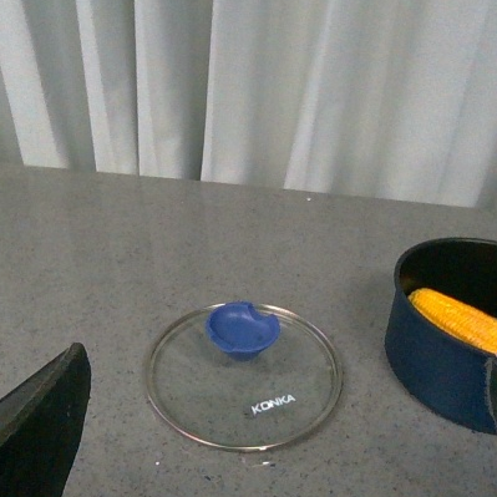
The lid sits 33.2 cm from the gripper's fingertips.
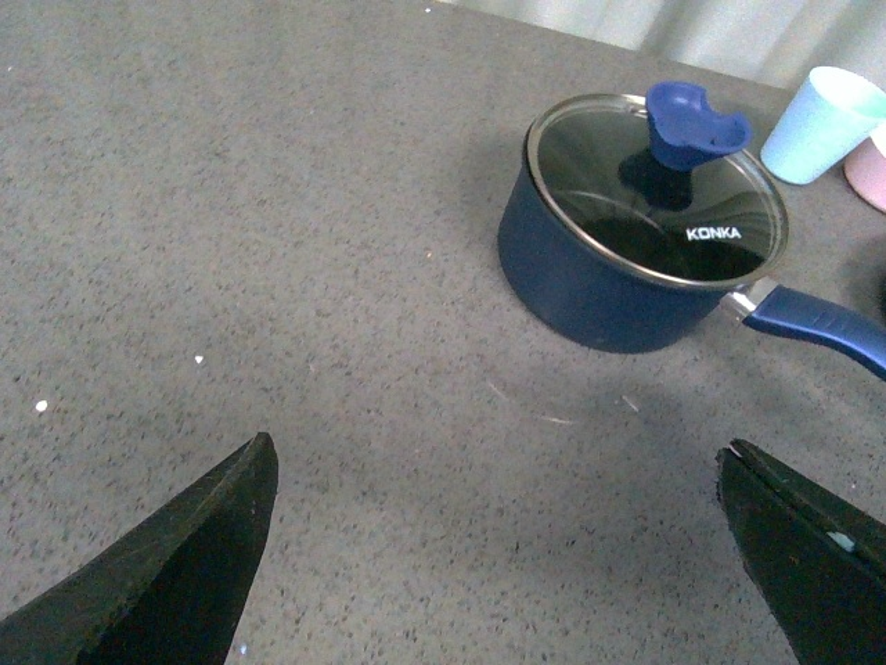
The pot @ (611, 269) sits 21.8 cm from the gripper's fingertips.
